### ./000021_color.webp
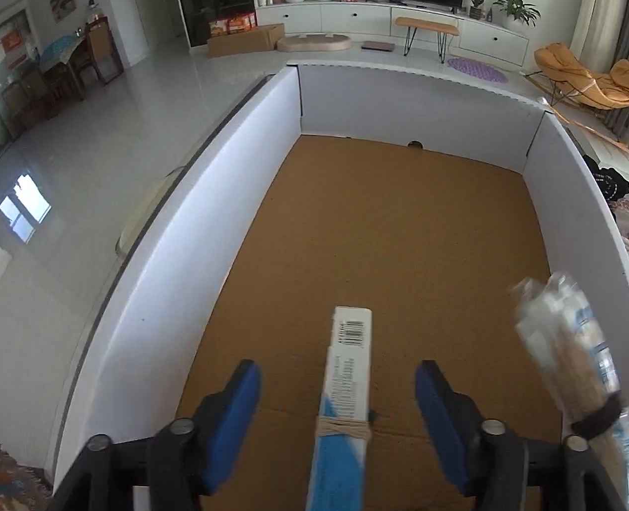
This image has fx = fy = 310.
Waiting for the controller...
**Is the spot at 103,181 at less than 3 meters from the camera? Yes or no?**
yes

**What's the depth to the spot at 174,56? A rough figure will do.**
2.70 meters

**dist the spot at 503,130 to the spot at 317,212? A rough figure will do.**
0.24 meters

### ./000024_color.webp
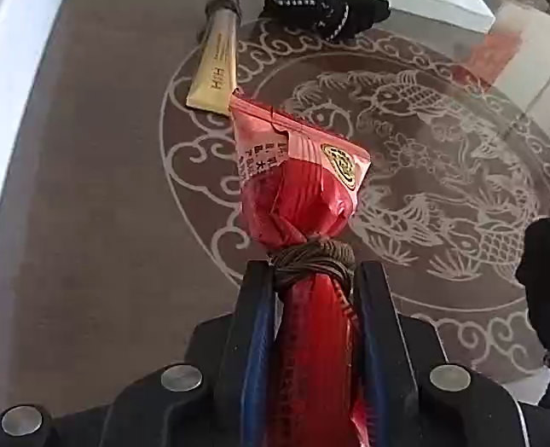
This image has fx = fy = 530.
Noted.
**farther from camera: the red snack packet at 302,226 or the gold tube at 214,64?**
the gold tube

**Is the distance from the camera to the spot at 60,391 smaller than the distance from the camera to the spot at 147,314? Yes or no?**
yes

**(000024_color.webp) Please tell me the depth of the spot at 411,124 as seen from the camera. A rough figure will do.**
0.40 meters

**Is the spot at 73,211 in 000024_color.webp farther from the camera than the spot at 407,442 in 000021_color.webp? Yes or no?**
yes

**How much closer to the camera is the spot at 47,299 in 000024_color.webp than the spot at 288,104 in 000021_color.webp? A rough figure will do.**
0.08 meters

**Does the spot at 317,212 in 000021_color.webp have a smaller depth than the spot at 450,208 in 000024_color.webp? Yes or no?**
yes

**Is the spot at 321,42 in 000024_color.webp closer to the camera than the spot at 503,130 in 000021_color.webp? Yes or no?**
no

